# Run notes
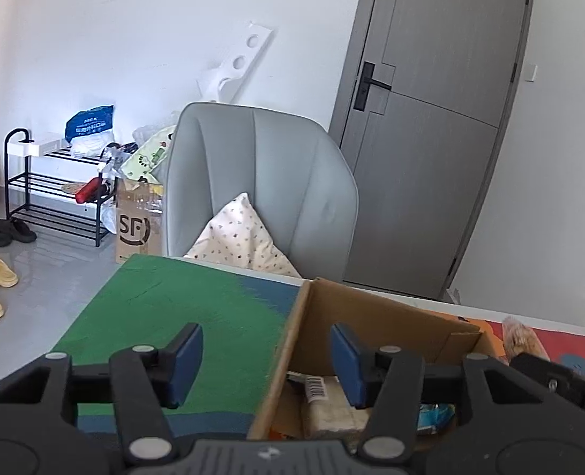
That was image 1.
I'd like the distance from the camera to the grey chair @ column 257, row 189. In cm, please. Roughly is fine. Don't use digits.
eighty-nine centimetres
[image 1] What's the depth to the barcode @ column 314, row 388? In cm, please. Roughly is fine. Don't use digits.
twenty-eight centimetres
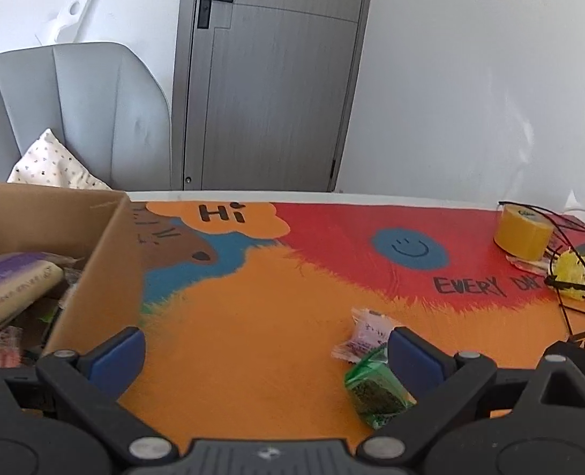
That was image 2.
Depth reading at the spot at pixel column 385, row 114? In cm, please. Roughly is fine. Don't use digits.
one hundred fifty-eight centimetres
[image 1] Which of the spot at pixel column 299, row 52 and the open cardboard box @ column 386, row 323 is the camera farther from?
the spot at pixel column 299, row 52
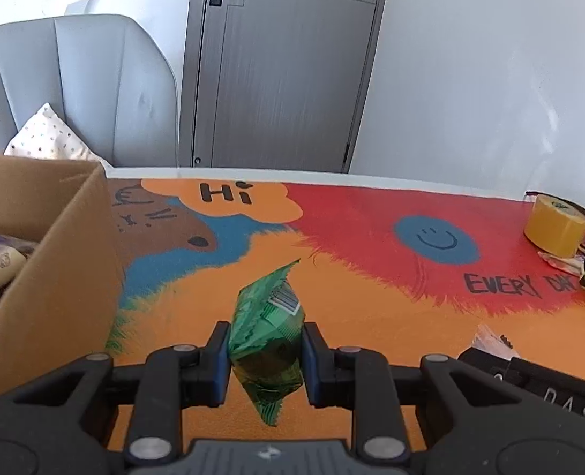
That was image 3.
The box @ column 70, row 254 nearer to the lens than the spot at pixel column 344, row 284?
yes
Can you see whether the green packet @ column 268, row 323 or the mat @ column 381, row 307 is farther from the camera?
the mat
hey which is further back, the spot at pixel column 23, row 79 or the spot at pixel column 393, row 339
the spot at pixel column 23, row 79
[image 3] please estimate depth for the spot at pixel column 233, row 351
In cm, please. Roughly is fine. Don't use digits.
twelve centimetres
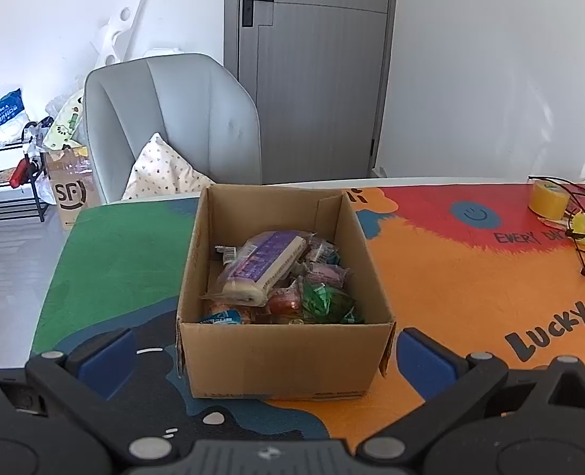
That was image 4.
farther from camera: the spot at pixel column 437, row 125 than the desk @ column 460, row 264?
yes
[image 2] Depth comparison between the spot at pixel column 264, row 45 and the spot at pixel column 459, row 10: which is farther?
the spot at pixel column 264, row 45
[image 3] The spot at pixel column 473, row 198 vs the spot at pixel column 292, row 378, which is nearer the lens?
the spot at pixel column 292, row 378
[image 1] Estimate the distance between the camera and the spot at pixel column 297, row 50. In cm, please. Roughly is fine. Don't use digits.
one hundred sixty-five centimetres
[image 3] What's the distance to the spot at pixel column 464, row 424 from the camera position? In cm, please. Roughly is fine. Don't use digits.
six centimetres
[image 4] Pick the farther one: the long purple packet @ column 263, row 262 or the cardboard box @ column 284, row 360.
the long purple packet
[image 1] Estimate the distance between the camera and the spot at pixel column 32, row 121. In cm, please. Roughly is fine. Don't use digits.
one hundred seventy-seven centimetres
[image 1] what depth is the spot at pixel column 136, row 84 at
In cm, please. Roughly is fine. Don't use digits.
one hundred seventy-one centimetres
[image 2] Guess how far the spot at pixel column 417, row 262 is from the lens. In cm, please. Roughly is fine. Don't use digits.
forty-two centimetres
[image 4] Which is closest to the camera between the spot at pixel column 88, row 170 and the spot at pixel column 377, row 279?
the spot at pixel column 377, row 279
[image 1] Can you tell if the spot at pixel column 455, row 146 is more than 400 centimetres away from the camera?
no
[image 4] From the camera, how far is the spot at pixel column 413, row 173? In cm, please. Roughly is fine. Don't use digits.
one hundred eighty-seven centimetres
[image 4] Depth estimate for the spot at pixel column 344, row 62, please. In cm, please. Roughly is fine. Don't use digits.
one hundred ninety-one centimetres
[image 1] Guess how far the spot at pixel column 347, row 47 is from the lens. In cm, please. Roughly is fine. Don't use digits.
one hundred sixty-four centimetres
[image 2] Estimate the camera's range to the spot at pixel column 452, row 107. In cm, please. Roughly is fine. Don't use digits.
one hundred sixteen centimetres
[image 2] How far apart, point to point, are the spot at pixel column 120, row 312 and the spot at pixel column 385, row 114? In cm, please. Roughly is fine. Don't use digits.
one hundred fifty-six centimetres
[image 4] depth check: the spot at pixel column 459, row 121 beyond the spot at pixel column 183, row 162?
yes
